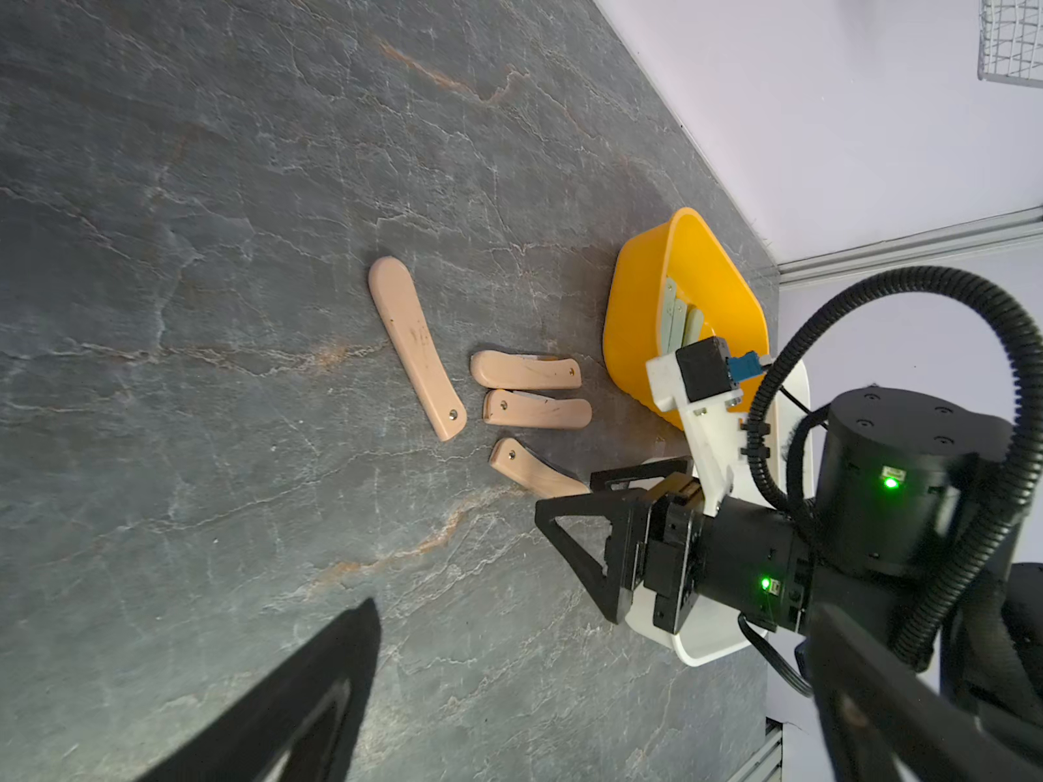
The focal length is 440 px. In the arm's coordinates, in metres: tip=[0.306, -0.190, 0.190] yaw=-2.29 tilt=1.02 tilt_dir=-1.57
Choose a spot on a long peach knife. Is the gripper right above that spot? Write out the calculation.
Long peach knife: pixel (392, 289)
Spot straight below the gripper: (289, 535)
Offset right in the image ≈ 0.035 m
Offset up in the image ≈ 0.116 m
Image right, in the arm's axes = (cos(yaw), sin(yaw)) = (cos(-2.29), sin(-2.29)) = (-0.659, -0.752)
Image up, in the arm's axes = (-sin(yaw), cos(yaw)) = (0.752, -0.659)
Move = offset right * image right + offset up * image up = 0.035 * (-0.659, -0.752) + 0.116 * (0.752, -0.659) = (0.064, -0.103) m
New position = tip + move = (0.306, -0.190) + (0.064, -0.103) = (0.370, -0.293) m
Length of the move = sqrt(0.064^2 + (-0.103)^2) = 0.121 m
Lined up (within 0.02 m)? 0.121 >= 0.02, so no
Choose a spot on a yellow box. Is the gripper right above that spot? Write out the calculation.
Yellow box: pixel (631, 337)
Spot straight below the gripper: (289, 535)
Offset right in the image ≈ 0.215 m
Offset up in the image ≈ 0.118 m
Image right, in the arm's axes = (cos(yaw), sin(yaw)) = (cos(-2.29), sin(-2.29)) = (-0.659, -0.752)
Image up, in the arm's axes = (-sin(yaw), cos(yaw)) = (0.752, -0.659)
Move = offset right * image right + offset up * image up = 0.215 * (-0.659, -0.752) + 0.118 * (0.752, -0.659) = (-0.053, -0.239) m
New position = tip + move = (0.306, -0.190) + (-0.053, -0.239) = (0.253, -0.429) m
Length of the move = sqrt((-0.053)^2 + (-0.239)^2) = 0.245 m
Lined up (within 0.02 m)? 0.245 >= 0.02, so no
